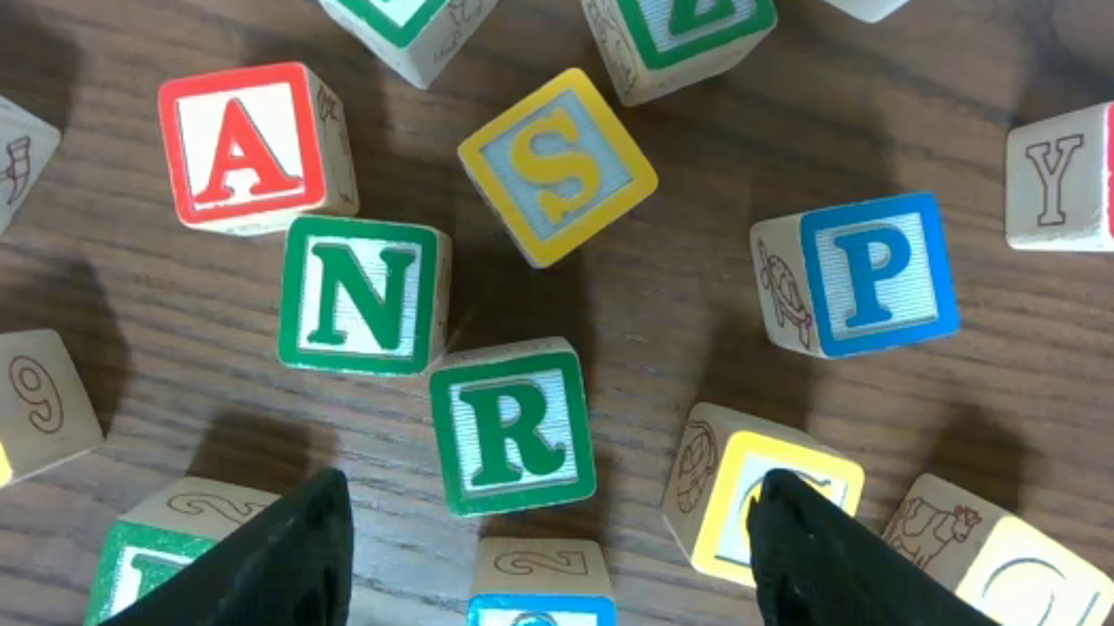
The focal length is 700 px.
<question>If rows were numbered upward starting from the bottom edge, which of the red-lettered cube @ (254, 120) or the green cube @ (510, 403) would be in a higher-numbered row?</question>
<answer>the red-lettered cube</answer>
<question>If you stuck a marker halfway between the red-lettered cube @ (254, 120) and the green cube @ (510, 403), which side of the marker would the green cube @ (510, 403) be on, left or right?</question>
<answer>right</answer>
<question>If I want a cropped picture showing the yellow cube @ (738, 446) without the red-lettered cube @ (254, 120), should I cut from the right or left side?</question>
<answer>left</answer>
